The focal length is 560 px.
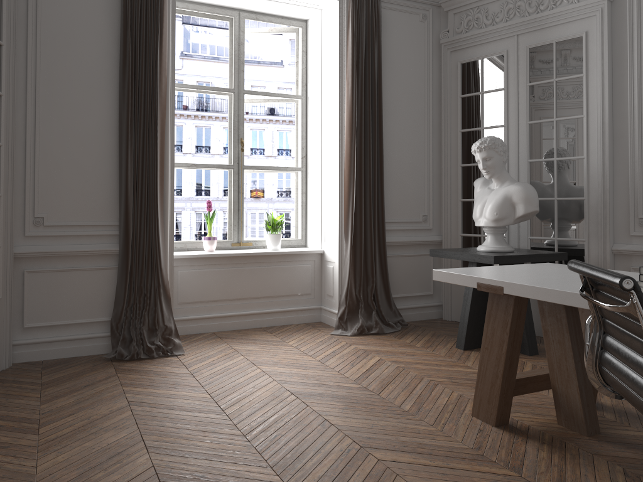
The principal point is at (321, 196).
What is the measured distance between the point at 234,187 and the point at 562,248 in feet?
9.74

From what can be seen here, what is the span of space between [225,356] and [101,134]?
1.90m

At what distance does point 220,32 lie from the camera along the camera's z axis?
8.24 m

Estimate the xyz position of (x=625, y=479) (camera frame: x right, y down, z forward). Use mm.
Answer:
(1224, 1143, 2233)

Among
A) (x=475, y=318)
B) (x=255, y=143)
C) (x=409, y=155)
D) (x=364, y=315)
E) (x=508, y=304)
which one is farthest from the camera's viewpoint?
(x=255, y=143)

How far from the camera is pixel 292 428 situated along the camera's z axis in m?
2.74

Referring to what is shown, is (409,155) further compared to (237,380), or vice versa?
(409,155)

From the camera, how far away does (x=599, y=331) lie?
180 cm

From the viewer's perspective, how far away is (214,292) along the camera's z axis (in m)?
4.90

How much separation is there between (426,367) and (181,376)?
5.39 feet

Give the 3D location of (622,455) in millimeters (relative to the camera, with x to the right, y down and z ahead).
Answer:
(1325, 1145, 2443)

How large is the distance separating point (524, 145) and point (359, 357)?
235cm

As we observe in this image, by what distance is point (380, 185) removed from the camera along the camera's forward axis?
5.11 metres

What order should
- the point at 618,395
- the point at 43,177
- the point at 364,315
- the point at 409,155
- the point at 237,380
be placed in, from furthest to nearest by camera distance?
the point at 409,155
the point at 364,315
the point at 43,177
the point at 237,380
the point at 618,395

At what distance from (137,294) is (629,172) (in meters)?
3.86

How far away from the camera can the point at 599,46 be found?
4.38 m

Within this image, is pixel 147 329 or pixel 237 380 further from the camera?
pixel 147 329

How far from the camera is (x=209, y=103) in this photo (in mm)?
8154

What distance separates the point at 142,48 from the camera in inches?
167

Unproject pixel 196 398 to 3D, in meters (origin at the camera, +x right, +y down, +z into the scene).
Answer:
(-0.71, 1.16, 3.17)

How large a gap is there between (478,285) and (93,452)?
6.40 feet

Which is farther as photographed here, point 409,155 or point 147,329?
point 409,155

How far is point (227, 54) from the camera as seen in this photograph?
828 centimetres
